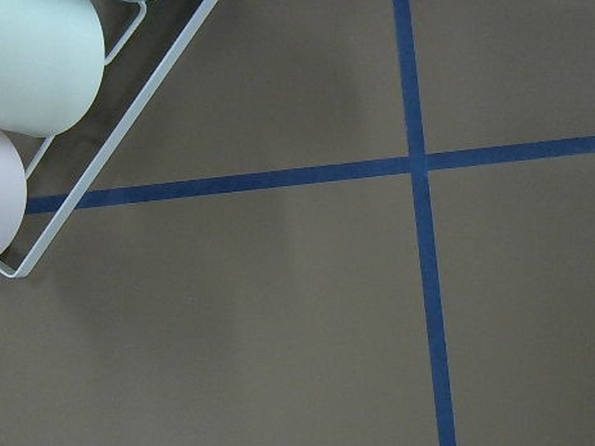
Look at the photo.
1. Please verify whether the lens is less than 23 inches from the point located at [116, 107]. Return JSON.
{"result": true}
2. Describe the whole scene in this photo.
The photo shows a plain brownish-grey surface crossed by two dark blue lines that meet towards the right. At the upper left, rounded white objects sit by a pale wire or bar frame that is partly cut off by the edge of the photo.
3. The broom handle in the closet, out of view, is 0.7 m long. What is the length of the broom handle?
0.7 m
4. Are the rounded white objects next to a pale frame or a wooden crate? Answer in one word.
Frame
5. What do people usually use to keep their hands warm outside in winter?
Gloves or mittens
